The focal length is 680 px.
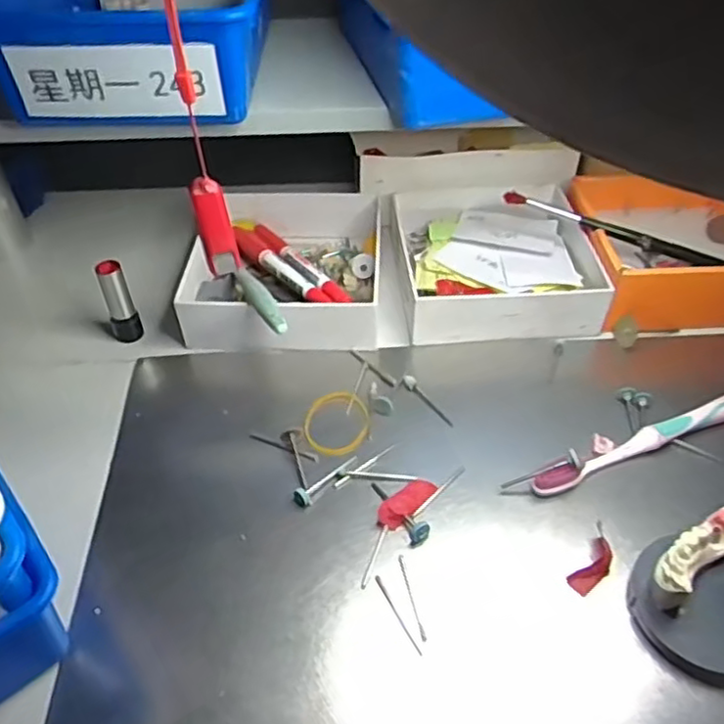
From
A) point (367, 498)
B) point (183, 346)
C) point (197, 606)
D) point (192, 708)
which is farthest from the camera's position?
point (183, 346)

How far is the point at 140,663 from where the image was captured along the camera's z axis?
312 mm

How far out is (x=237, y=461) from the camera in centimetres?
49.0

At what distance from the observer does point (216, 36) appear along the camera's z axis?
34.9 cm

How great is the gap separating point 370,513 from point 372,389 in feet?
0.282

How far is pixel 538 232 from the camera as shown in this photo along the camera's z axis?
497 mm

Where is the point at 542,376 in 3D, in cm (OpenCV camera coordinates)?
(11.6, 0.9, 43.4)

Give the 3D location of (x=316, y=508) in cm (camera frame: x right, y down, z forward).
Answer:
(-2.5, 7.9, 36.4)

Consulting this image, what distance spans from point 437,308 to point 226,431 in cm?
17.7

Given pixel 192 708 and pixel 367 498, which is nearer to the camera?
pixel 192 708

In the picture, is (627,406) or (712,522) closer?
(712,522)

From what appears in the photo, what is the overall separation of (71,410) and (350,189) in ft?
0.858

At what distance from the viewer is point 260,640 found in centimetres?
31.7

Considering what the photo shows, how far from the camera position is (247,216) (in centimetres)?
52.6

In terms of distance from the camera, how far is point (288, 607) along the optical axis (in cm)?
32.8

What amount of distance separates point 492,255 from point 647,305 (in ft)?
0.731

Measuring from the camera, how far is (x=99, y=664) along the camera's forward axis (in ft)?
1.029

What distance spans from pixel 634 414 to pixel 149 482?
0.942ft

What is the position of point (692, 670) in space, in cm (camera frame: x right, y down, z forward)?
(14.7, 13.7, 30.0)

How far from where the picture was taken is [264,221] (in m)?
0.529

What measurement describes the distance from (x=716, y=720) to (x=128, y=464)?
320mm

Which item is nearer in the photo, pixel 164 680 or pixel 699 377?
pixel 164 680

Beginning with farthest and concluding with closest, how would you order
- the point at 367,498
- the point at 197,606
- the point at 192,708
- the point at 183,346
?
the point at 183,346 > the point at 367,498 > the point at 197,606 > the point at 192,708
